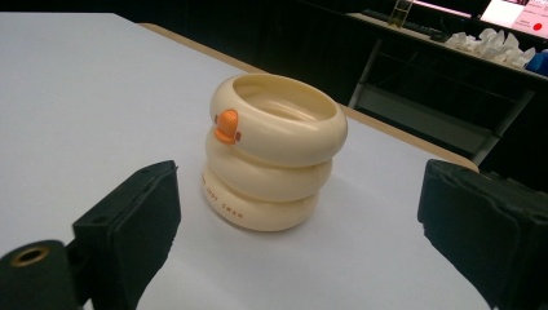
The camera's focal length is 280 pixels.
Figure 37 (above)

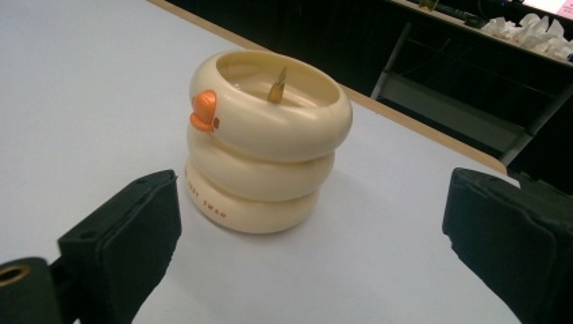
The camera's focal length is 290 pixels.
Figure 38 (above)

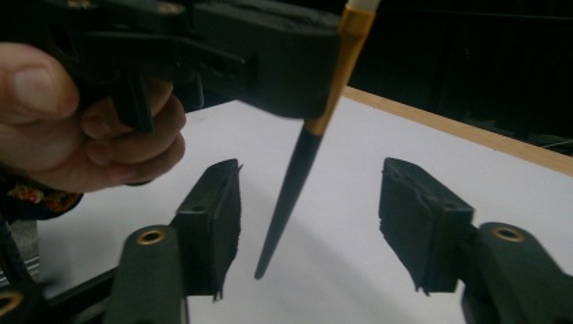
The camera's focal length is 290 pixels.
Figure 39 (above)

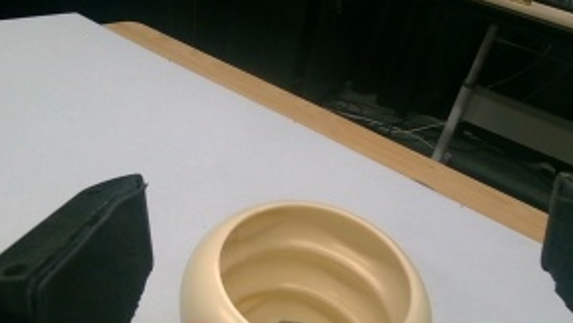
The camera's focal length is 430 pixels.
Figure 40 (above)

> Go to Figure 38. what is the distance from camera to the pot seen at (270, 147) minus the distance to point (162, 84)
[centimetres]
-18.2 centimetres.
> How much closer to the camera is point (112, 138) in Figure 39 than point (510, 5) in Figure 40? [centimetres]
94.3 centimetres.
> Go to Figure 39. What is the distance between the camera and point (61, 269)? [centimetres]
25.1 centimetres.
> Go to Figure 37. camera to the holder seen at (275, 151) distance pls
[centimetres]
17.6 centimetres.
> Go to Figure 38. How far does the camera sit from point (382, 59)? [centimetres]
169.4 centimetres.
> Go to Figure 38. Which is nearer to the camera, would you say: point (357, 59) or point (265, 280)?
Point (265, 280).
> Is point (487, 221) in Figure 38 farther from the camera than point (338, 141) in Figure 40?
No.
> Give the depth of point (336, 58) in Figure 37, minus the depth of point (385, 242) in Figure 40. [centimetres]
163.8 centimetres.
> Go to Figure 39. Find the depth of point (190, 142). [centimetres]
43.5 centimetres.
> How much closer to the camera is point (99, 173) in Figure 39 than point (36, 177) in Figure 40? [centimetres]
18.7 centimetres.
